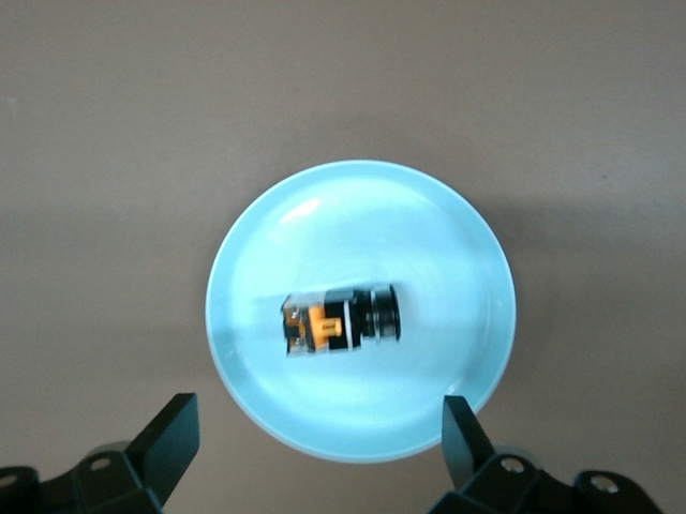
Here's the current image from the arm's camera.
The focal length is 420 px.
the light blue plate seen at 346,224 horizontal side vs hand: Right
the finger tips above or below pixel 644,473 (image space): Above
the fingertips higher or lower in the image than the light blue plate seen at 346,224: Lower
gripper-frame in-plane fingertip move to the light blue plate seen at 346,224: Right: 10 millimetres; up: 77 millimetres
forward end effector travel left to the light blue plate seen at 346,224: 97 millimetres
